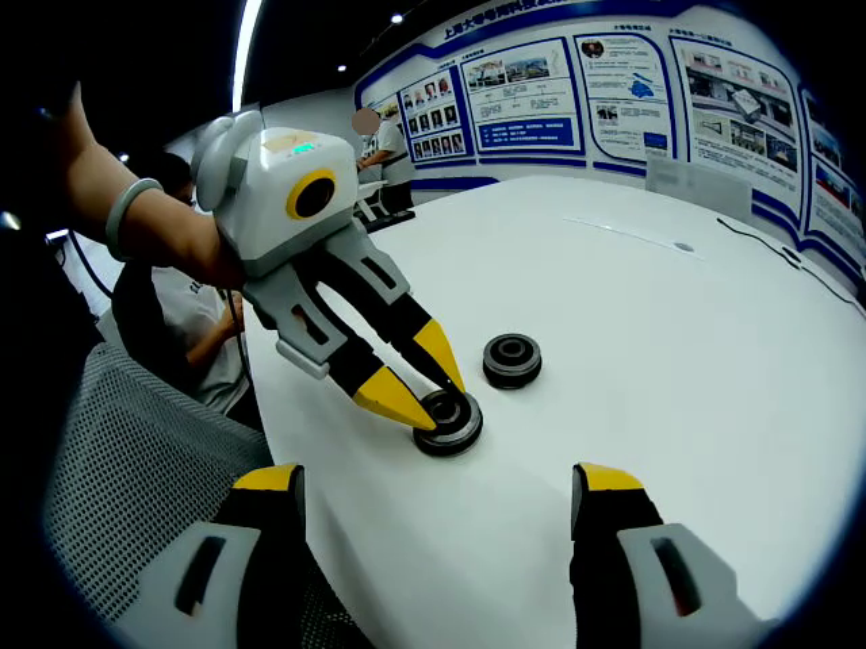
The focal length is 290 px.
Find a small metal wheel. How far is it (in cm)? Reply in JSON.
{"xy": [512, 354], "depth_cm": 19.3}
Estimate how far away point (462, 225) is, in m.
0.54
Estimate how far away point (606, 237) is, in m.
0.40
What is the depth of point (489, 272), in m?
0.35
